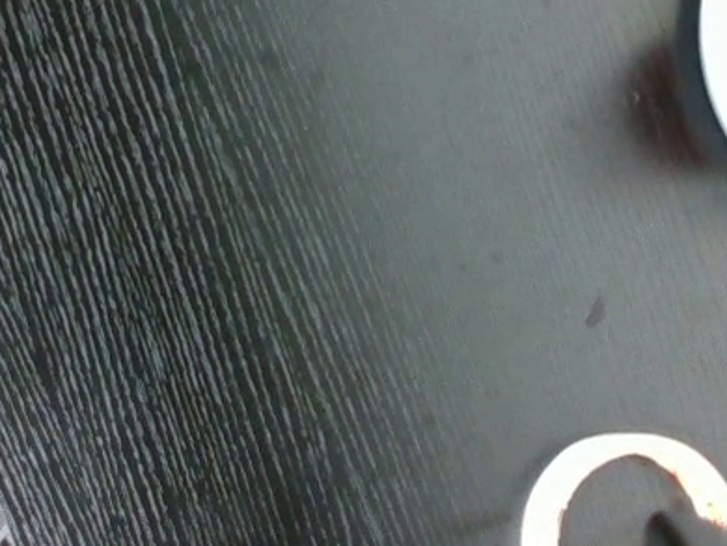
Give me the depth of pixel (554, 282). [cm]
49.8 cm.

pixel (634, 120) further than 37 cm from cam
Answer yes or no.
Yes.

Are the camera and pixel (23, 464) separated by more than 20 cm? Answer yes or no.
Yes.

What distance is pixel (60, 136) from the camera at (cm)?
43.8 cm.

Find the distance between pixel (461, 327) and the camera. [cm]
48.3 cm.

